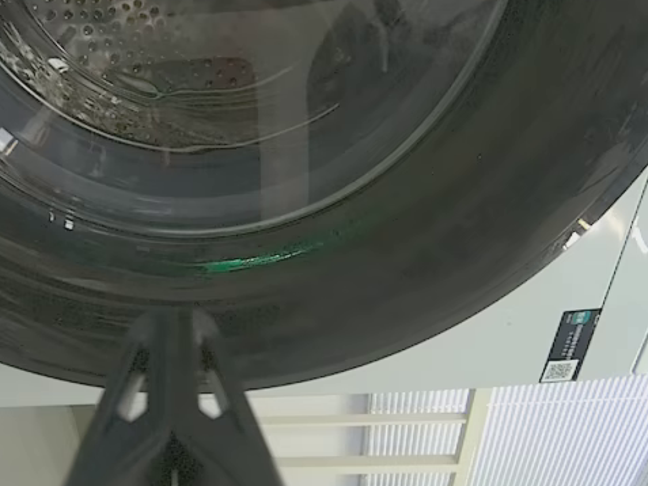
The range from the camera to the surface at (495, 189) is 0.382 meters.
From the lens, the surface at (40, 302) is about 0.379 meters away.
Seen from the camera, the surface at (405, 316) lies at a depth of 0.401 meters.
